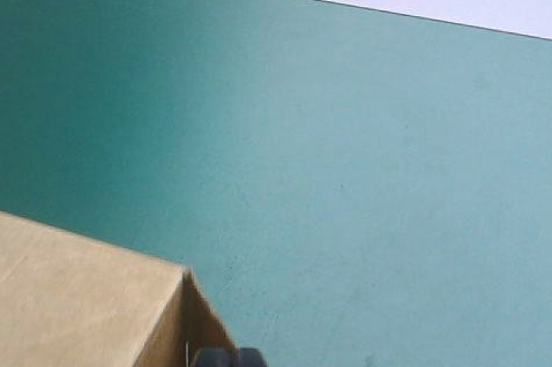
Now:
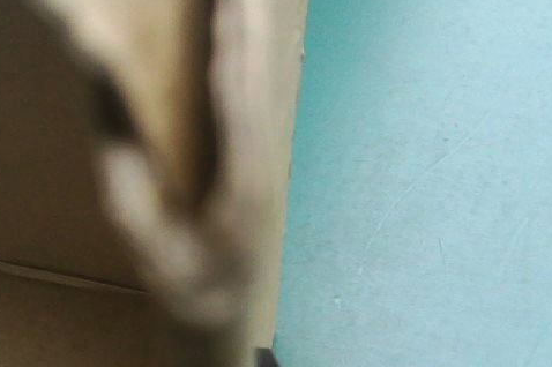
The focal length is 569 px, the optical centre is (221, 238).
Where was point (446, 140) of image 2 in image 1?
[230, 267]
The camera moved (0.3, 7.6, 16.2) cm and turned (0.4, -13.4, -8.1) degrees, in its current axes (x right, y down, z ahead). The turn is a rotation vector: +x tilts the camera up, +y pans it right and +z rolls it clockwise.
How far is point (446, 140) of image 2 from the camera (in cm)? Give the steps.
In image 1: (230, 267)
Lens distortion: small
Corrected for the turn = (230, 267) rotated by (-0.4, 13.4, 8.1) degrees = (361, 283)
Shift in y = 283 - 140 = 143 px
Pixels from centre = 283 - 238 = 45 px
Depth = (focal length × move down - pixels from centre × move ahead) / shift = (569 × 7.6 - 45 × 16.2) / 143 = (4324.4 - 729) / 143 = 3595.4 / 143 = 25.1 cm
